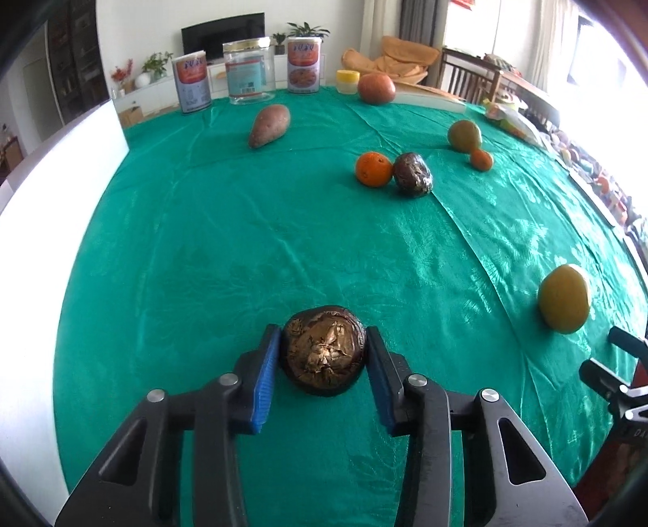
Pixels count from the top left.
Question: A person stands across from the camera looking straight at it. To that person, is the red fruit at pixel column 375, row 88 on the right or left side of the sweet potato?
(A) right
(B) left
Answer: B

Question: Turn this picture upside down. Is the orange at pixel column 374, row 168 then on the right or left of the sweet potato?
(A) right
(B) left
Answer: B

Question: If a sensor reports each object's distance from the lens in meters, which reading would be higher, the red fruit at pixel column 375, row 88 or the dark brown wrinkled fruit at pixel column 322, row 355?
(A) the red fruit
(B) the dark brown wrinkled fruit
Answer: A

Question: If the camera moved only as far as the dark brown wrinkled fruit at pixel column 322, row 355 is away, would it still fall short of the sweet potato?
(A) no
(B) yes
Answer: B

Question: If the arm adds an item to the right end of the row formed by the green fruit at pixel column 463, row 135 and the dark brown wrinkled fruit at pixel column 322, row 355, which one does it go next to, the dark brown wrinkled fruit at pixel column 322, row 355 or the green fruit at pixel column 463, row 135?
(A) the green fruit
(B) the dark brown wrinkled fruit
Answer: A

